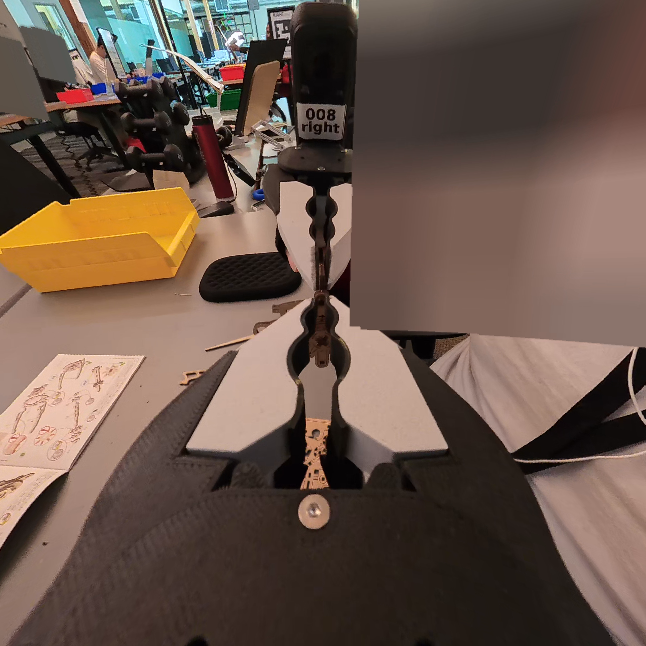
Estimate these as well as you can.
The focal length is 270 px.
At what distance from the camera does the spot at x=587, y=407 appear, in cm?
about 18.1 cm

Tell me the distance from the viewpoint to the spot at x=296, y=407. [cm]
about 7.5 cm

Find which of the spot at x=633, y=617 and the spot at x=69, y=368 lies farther from the camera.
the spot at x=69, y=368

Taking 30 cm as the threshold, is the spot at x=292, y=251 beyond it from the camera?
no

Can you tell me which is farther away, the spot at x=185, y=38 or the spot at x=167, y=466?
the spot at x=185, y=38

how far the spot at x=185, y=38 from the spot at x=296, y=407
[cm]
about 739.7 cm

